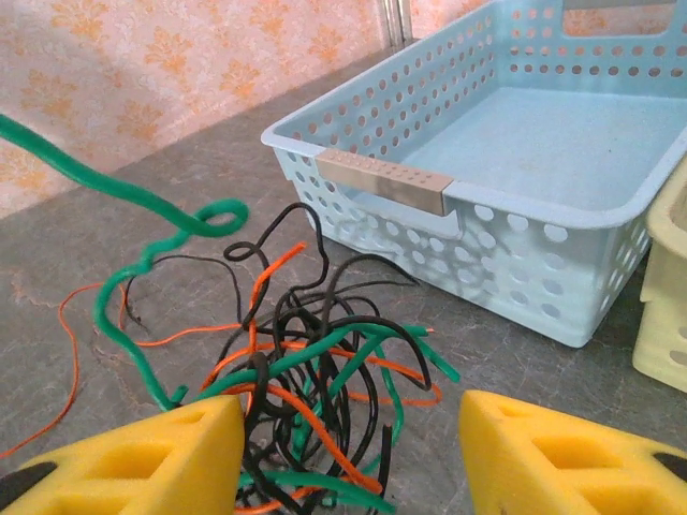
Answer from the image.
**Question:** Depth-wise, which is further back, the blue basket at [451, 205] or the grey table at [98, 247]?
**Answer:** grey table

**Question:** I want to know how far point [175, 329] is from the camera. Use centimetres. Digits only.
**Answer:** 26.8

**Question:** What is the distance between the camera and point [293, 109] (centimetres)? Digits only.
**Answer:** 52.4

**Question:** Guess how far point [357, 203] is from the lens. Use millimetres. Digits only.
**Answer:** 235

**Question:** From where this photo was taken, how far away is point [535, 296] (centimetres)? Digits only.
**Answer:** 18.4

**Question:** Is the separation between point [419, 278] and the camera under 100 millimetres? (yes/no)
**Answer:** no

